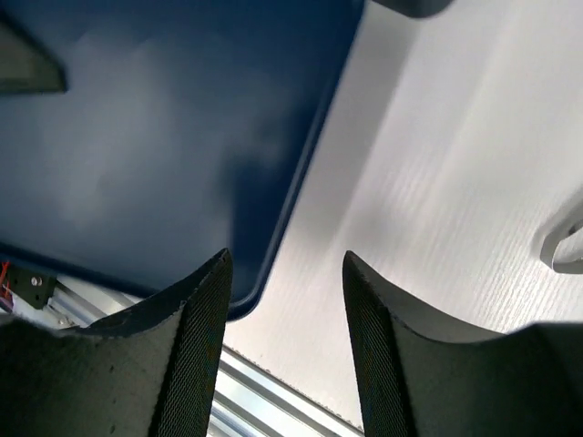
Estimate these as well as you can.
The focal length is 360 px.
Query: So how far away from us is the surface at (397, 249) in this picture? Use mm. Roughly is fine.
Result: 252 millimetres.
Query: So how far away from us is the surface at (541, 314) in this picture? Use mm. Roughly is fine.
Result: 220 millimetres.
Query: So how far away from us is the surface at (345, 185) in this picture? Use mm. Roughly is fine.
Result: 264 millimetres.
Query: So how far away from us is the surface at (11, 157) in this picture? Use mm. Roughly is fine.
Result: 172 millimetres.
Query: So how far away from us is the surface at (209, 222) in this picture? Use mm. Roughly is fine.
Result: 179 millimetres.
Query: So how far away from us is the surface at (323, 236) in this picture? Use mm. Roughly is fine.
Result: 272 millimetres.
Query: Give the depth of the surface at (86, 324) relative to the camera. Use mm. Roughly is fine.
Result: 376 millimetres.
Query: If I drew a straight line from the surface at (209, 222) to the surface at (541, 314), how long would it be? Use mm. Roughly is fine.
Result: 209 millimetres.
